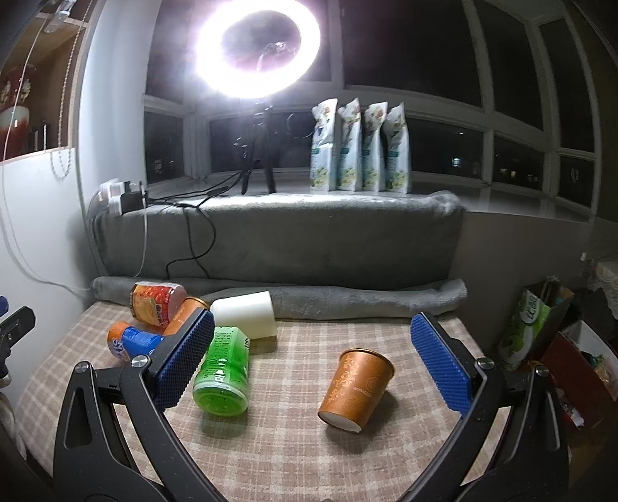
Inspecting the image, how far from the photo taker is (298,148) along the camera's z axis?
1.116 metres

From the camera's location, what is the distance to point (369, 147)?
20.60 inches

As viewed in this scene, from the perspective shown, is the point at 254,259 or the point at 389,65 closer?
the point at 254,259

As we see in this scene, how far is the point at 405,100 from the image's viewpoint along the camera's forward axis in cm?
96.0

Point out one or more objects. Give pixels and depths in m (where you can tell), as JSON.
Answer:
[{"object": "worktop", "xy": [290, 456]}, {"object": "green bottle", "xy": [222, 371], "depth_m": 0.230}, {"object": "cup", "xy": [357, 388], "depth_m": 0.211}]

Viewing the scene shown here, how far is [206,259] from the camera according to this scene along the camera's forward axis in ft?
1.412

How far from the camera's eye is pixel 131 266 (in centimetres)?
44.8

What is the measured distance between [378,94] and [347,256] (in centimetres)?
96.3

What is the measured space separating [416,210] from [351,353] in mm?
270

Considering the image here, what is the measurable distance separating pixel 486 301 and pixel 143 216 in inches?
31.69

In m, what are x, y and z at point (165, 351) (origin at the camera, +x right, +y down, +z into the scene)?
(-0.055, 0.041, 0.072)

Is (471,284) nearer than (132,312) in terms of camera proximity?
No

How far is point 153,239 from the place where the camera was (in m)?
0.420

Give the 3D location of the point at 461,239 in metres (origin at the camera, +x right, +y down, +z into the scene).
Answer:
(0.300, -0.011, 0.403)

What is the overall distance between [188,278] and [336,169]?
41.7cm

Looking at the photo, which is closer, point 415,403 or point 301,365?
point 415,403

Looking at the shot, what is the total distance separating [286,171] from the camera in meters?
1.145

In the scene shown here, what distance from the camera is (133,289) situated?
1.118 feet
